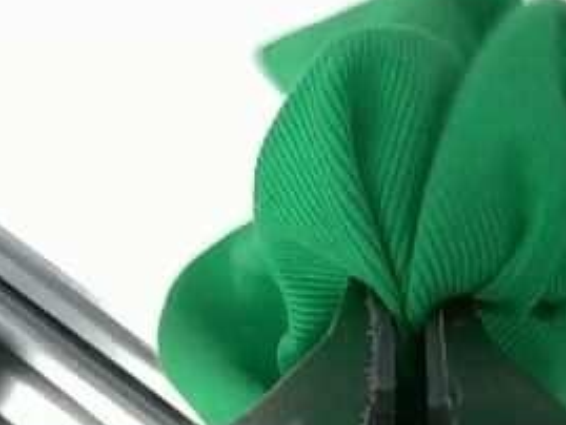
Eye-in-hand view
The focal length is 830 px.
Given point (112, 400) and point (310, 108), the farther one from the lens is point (112, 400).
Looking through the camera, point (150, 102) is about 42.4 centimetres away.
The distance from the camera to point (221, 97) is 41.0 centimetres.
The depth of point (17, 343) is 44.5 centimetres.
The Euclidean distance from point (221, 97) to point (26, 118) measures 10.9 centimetres.
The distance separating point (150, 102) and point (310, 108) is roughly 30.5 centimetres.
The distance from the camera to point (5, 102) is 45.5 centimetres.
